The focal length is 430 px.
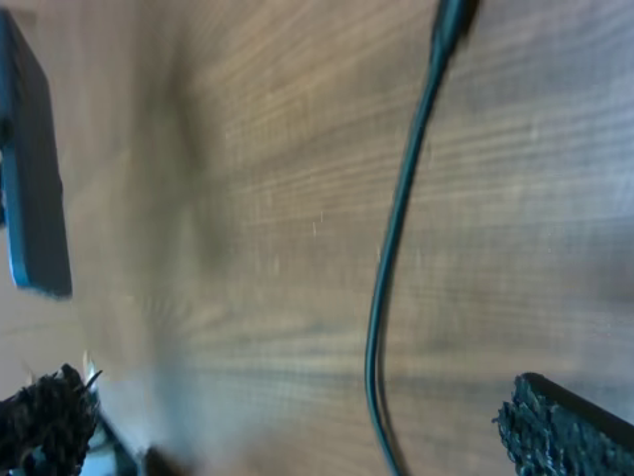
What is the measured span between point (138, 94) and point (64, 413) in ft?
1.196

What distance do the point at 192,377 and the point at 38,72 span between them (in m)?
0.261

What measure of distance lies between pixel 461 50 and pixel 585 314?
0.289ft

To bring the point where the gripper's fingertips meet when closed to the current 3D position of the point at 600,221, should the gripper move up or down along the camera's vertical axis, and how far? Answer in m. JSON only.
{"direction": "up", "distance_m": 0.039}

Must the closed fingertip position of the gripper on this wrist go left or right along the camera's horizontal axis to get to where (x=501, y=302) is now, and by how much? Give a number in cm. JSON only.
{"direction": "right", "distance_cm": 6.2}

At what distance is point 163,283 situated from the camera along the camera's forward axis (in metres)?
0.399

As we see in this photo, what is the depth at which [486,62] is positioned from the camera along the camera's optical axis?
0.437ft

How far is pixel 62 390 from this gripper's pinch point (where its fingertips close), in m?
0.049

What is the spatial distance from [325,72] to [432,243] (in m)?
0.090

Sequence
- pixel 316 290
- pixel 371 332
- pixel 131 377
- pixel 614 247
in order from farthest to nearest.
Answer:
pixel 131 377 > pixel 316 290 > pixel 371 332 > pixel 614 247

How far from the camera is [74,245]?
774 mm

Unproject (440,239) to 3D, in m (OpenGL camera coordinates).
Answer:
(0.044, -0.001, -0.155)

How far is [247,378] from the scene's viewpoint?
0.289 meters

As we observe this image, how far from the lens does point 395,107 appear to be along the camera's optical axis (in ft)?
0.534

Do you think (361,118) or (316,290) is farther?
(316,290)

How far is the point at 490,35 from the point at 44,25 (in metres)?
0.849

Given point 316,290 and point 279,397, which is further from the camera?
point 279,397

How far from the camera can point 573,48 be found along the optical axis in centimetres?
11.4

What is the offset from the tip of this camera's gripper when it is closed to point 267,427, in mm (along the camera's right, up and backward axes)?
(-30, -88, -181)

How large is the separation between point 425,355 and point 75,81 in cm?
61.8

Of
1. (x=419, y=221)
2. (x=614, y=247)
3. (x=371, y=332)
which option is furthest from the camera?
(x=371, y=332)

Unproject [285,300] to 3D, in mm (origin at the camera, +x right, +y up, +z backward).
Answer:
(-17, -35, -239)

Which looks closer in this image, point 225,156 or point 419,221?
point 419,221

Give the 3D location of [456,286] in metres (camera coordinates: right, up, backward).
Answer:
(0.049, -0.017, -0.153)

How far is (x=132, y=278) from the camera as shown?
0.481 meters

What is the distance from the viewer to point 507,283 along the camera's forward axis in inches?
5.42

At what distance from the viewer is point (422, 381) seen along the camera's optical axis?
0.171 m
